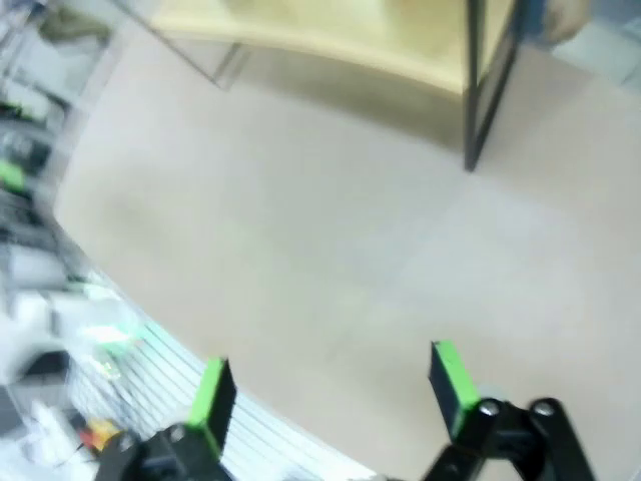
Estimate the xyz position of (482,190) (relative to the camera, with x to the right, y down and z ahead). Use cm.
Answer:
(16.0, -5.9, 32.2)

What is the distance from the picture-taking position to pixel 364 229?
0.378 metres

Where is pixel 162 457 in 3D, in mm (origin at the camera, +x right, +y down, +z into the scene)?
(-41, 56, 82)

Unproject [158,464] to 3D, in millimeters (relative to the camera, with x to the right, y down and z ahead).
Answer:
(-43, 58, 82)

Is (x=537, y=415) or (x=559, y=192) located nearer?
(x=537, y=415)

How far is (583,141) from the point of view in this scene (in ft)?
0.883

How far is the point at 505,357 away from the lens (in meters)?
0.309

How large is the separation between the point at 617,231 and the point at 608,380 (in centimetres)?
14.1

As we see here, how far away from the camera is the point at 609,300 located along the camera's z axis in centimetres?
26.1

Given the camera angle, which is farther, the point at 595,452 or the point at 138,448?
the point at 595,452

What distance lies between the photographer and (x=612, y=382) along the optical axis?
247 mm

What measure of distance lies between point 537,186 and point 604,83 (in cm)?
14.0

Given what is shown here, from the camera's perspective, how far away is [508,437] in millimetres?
84

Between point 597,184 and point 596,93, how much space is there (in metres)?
0.094

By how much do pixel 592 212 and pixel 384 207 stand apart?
0.698ft

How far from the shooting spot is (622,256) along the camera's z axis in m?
0.256

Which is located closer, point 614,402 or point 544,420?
point 544,420

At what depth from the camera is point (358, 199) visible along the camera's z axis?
38.0cm

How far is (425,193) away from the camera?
0.348m

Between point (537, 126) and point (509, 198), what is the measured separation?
7.8cm

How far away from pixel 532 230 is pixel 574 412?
0.600 feet
